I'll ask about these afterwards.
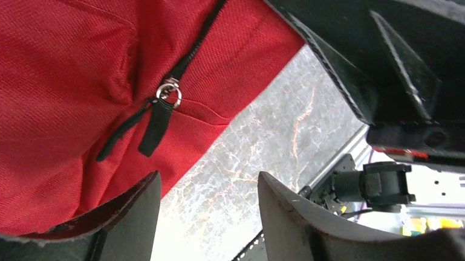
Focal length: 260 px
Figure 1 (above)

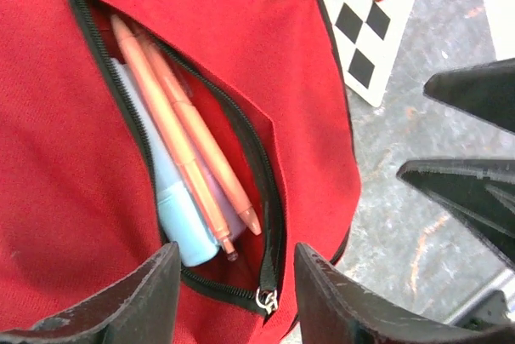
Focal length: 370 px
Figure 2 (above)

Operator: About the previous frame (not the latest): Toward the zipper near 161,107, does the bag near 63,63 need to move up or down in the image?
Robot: down
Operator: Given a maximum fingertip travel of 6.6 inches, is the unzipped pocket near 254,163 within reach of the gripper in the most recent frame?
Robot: yes
